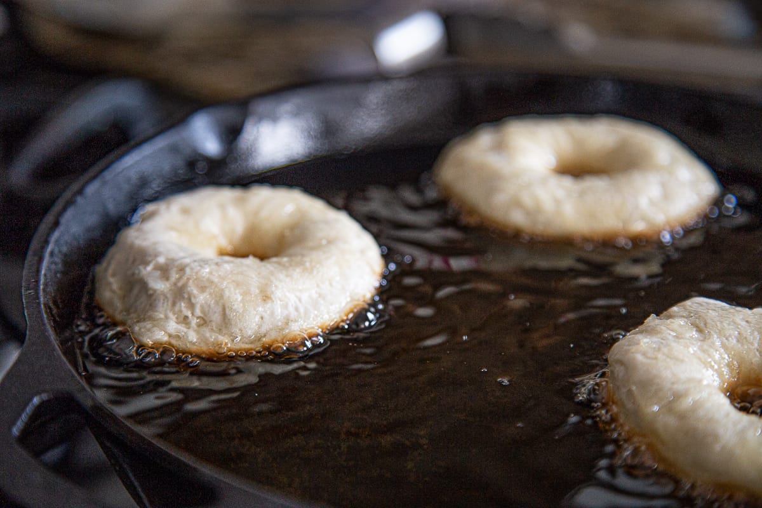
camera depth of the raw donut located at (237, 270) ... 30.5 centimetres.
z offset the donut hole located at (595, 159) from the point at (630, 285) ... 5.7 centimetres.
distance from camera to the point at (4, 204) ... 38.5 centimetres.
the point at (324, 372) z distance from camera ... 29.3 centimetres.
